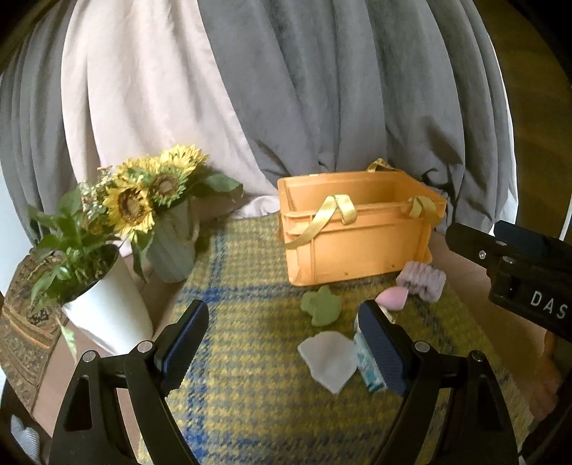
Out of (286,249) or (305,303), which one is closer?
(305,303)

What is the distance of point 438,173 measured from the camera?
0.452 m

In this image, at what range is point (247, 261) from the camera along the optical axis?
0.451 metres

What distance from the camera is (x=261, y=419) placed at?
0.623ft

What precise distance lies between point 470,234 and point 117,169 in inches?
18.18

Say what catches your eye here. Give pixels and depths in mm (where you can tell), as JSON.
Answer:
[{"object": "teal packet", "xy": [368, 365], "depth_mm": 198}, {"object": "orange crate", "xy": [361, 236], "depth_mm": 333}, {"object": "green plant", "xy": [67, 275]}, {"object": "pink sponge", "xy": [391, 295], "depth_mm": 294}]

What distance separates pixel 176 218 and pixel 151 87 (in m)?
0.323

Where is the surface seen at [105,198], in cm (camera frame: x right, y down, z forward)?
(-26.9, -6.7, 24.7)

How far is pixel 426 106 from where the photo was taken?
32.7 cm

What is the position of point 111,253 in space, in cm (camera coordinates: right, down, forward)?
(-25.5, 1.6, 25.4)

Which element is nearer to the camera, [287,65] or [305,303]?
[305,303]

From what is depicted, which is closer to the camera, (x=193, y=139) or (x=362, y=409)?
(x=362, y=409)

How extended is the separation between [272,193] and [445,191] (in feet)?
1.584

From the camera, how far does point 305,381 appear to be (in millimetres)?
230

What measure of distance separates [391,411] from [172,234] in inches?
17.09

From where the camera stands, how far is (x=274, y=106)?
1.250 feet

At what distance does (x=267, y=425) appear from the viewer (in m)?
0.184

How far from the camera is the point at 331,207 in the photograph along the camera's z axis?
0.292 metres
